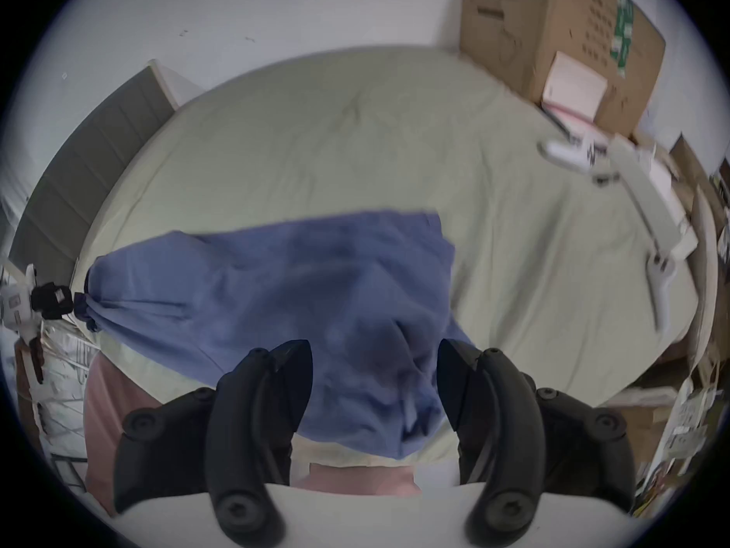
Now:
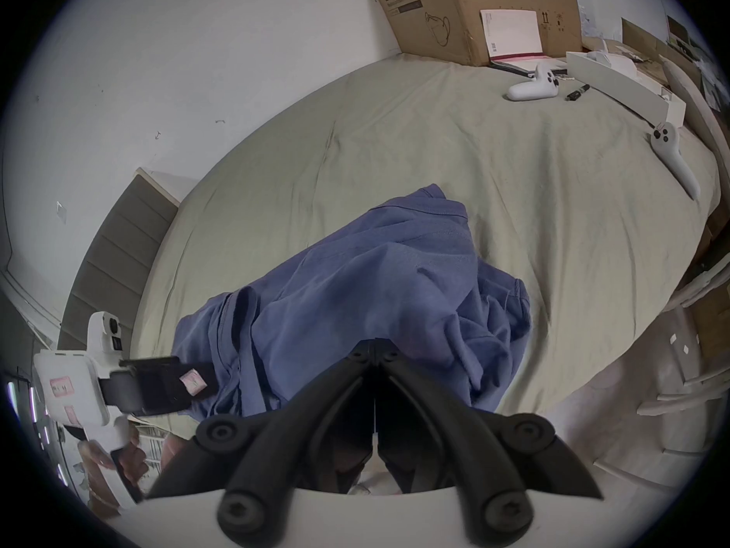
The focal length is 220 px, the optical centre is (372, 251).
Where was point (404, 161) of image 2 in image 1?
[416, 168]
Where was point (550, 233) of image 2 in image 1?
[520, 310]
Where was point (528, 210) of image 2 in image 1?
[511, 277]
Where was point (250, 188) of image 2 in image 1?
[250, 123]
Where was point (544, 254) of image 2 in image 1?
[506, 327]
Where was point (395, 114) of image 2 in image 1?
[426, 111]
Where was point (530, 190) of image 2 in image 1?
[521, 258]
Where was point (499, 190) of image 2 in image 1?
[493, 244]
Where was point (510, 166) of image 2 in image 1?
[514, 224]
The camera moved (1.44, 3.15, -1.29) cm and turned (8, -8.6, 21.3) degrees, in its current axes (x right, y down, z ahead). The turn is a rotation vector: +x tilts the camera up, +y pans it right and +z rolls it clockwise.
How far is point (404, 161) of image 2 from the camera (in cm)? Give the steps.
Match in image 1: (416, 168)
Lens distortion: small
Corrected for the turn = (416, 168) rotated by (-8, 8.6, -21.3) degrees = (420, 183)
Disparity in y = 183 - 161 = 22 px
Pixels from centre = 183 - 251 = -68 px
Depth = (focal length * move down - pixels from centre * move ahead) / disparity = (220 * 3.15 - (-68) * (-1.29)) / 22 = (693 - 87.72) / 22 = 605.28 / 22 = 27.5 cm
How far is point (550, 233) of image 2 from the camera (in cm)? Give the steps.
Match in image 1: (520, 310)
Lens distortion: too large to triangulate
Depth ≈ 14.7 cm
